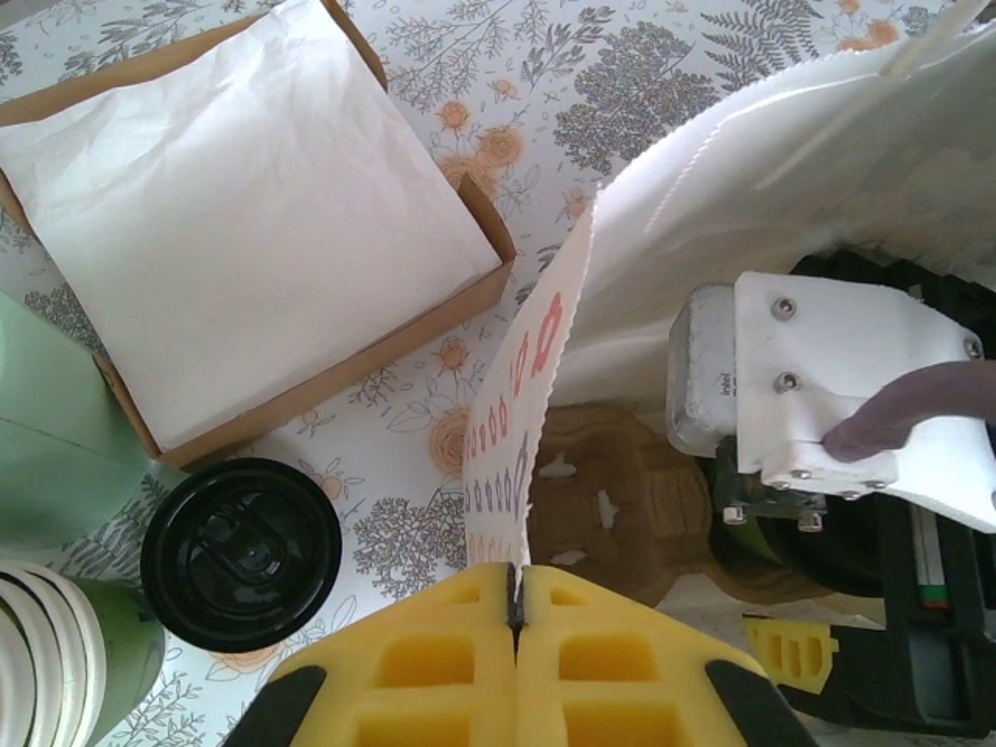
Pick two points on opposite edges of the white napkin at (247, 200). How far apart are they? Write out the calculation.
Actual size ≈ 19.5 cm
Edge pixels: (79, 297), (399, 114)
Apparent size = √((399 - 79)² + (297 - 114)²) = 369 px
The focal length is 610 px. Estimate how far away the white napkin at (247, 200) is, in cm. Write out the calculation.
Depth = focal length · actual size / apparent size = 610 · 19.5 / 369 = 32.2 cm
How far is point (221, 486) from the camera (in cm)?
29.7
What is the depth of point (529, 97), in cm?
43.5
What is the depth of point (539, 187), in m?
0.415
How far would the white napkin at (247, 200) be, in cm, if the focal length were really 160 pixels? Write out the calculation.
Depth = focal length · actual size / apparent size = 160 · 19.5 / 369 = 8.5 cm
